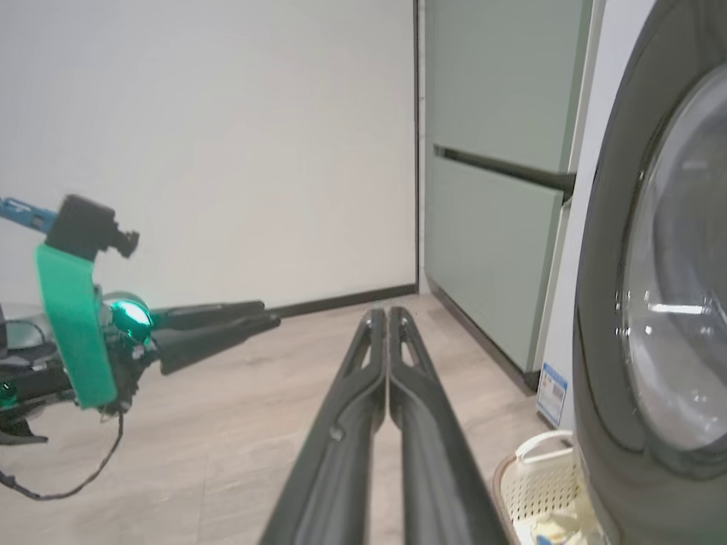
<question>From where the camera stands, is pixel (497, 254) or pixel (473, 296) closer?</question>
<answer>pixel (497, 254)</answer>
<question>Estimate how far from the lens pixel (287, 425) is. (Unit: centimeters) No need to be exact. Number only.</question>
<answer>80</answer>
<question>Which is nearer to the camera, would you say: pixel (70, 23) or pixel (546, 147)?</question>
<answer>pixel (546, 147)</answer>
